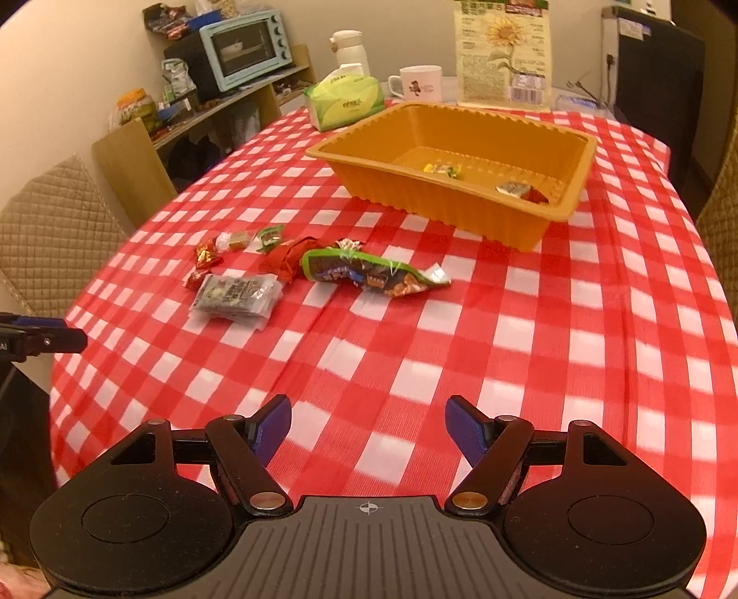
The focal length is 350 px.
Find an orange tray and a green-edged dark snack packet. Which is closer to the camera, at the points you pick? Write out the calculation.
Orange tray: at (498, 144), depth: about 37.6 cm
Green-edged dark snack packet: at (395, 279), depth: about 25.6 cm
Compare the depths: 25.6 < 37.6
Closer: green-edged dark snack packet
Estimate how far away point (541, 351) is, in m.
0.22
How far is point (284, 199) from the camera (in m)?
0.42
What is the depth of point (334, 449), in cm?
19.8
